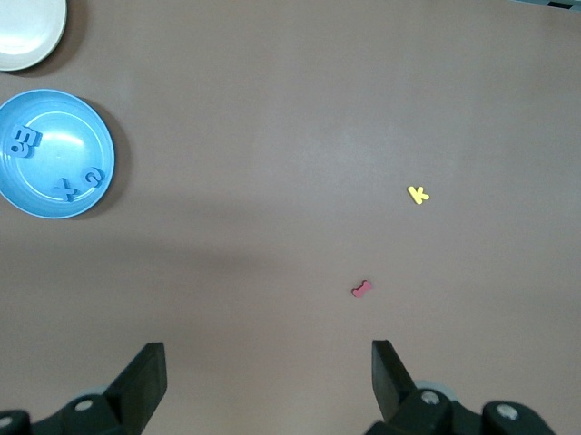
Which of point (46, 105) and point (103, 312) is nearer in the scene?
point (46, 105)

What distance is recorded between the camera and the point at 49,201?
22.22 inches

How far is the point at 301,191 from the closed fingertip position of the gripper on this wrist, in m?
0.43

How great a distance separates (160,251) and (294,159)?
10.70 inches

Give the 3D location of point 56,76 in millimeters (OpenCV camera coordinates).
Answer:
(-375, -227, 553)

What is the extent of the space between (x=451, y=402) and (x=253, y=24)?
0.58 m

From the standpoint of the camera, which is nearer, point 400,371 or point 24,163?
point 400,371

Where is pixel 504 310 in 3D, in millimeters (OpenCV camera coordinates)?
(370, 160, 608)

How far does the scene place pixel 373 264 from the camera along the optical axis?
59.5 centimetres

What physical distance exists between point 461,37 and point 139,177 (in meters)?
0.57

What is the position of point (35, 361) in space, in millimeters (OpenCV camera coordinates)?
(-446, 248, 605)

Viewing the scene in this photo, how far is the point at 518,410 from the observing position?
0.09 meters

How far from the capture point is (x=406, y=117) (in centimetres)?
56.9

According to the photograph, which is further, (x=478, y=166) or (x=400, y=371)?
(x=478, y=166)

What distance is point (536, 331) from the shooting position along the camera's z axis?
2.013 ft

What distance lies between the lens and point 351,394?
0.62m

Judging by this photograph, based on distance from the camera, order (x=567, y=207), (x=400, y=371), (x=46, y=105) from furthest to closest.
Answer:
(x=567, y=207) → (x=46, y=105) → (x=400, y=371)

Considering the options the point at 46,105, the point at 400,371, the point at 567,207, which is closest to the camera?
the point at 400,371

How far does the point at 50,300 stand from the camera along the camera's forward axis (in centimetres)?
59.3

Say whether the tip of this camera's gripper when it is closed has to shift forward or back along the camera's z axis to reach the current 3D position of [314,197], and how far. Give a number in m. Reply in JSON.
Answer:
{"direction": "forward", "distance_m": 0.417}

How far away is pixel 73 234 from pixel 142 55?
313mm

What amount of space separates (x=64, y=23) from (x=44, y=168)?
0.23 meters

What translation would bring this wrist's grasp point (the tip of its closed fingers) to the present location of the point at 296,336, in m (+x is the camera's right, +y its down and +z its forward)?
(0.018, 0.144, 0.444)

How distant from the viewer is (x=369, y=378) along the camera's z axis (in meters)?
0.62

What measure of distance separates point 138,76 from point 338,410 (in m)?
0.66

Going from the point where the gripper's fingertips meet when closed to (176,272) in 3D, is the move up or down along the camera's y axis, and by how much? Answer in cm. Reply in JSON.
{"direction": "down", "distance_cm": 3.0}

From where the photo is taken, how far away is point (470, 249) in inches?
23.44
